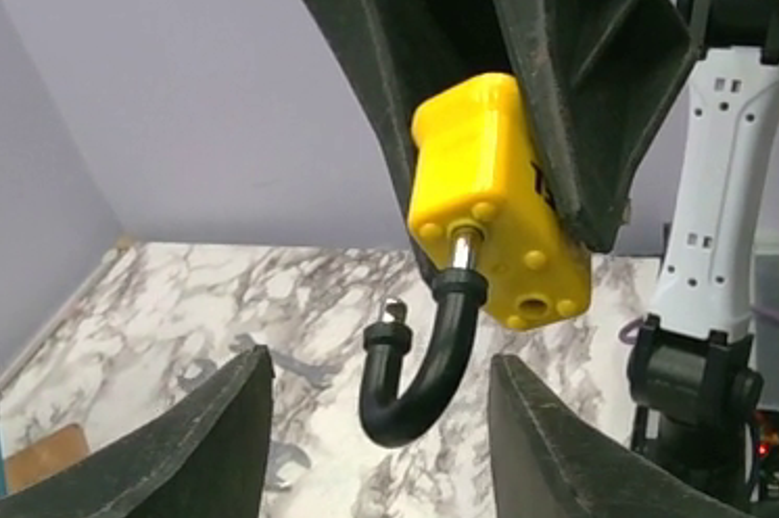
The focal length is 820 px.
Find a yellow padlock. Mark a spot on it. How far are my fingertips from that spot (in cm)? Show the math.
Where the fingertips would meet: pixel (379, 374), depth ≈ 14.9 cm
Yellow padlock: pixel (481, 176), depth ≈ 15.6 cm
Ahead = object depth − fingertip depth = 15.6 − 14.9 = 0.7 cm
Right of the fingertips ≈ 1.9 cm
Down from the fingertips ≈ -3.7 cm
Total distance = √(ahead² + right² + down²) = √(0.7² + 1.9² + (-3.7)²) = 4.2 cm
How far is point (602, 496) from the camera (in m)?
0.084
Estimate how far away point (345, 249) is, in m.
1.009
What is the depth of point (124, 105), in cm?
101.6
